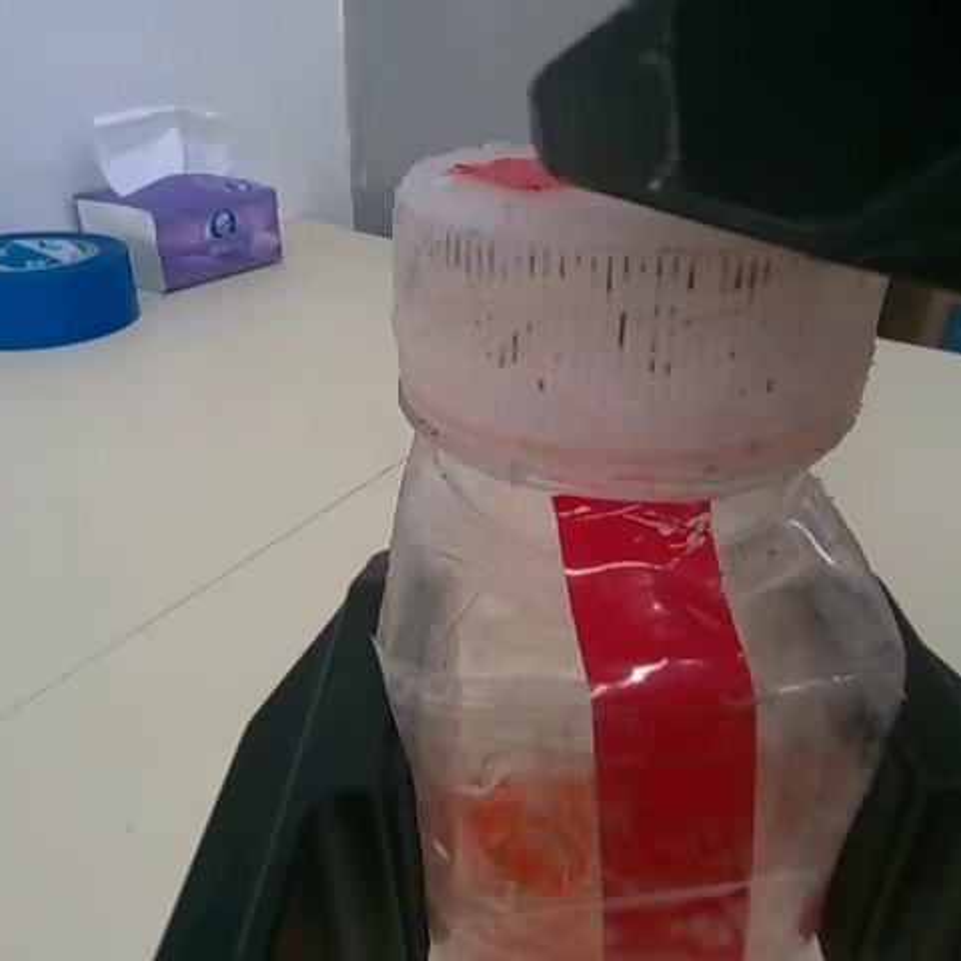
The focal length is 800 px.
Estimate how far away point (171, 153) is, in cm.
59.7
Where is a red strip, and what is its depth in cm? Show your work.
Pixel: (671, 681)
Opposite edges: (594, 734), (753, 716)
Span in pixels = sqrt((753 - 594)^2 + (734 - 716)^2) = 160 px
Real span: about 1.1 cm
Depth = focal length * real span / span in pixels = 800 * 1.1 / 160 = 5.5 cm
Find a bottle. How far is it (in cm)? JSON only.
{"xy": [639, 639], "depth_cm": 5.7}
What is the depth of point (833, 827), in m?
0.063
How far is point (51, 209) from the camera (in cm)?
57.7
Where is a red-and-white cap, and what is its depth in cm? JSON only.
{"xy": [599, 345], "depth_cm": 5.4}
